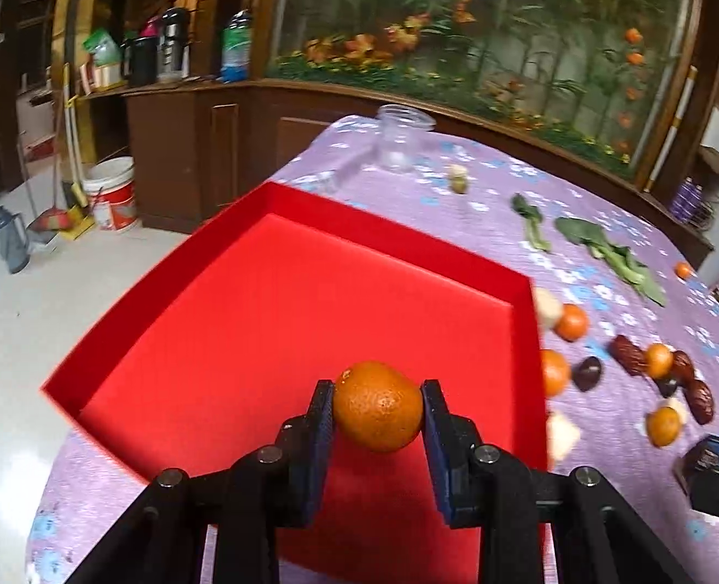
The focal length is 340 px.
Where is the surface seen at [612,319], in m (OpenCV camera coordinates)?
(0.269, 0.027, 0.284)

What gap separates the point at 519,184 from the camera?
54.5 cm

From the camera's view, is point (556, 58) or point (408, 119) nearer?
point (408, 119)

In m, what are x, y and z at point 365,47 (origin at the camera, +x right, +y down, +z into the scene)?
(0.009, -0.960, 1.068)

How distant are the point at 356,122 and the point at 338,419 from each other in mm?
626

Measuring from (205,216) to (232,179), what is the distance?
0.217 metres

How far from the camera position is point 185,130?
1159 millimetres

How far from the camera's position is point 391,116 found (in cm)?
40.7

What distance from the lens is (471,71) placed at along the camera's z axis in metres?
1.097

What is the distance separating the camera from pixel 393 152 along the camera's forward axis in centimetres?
44.2

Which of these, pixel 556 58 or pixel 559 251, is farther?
pixel 556 58

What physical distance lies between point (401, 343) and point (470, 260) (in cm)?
9.5

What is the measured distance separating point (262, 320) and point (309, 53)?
137.0 cm

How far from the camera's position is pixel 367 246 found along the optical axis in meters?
0.278

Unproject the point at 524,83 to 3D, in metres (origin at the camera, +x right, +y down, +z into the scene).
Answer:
(0.671, -0.880, 1.079)

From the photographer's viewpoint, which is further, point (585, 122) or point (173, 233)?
point (173, 233)

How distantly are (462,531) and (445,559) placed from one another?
17 mm

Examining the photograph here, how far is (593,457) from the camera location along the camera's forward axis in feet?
0.539

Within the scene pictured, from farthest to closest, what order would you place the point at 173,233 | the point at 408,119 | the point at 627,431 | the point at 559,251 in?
1. the point at 173,233
2. the point at 408,119
3. the point at 559,251
4. the point at 627,431

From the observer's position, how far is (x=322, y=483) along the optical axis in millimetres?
82

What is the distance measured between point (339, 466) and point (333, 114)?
1.343 meters

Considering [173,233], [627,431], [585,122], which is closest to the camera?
[627,431]

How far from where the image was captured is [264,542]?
5.0cm
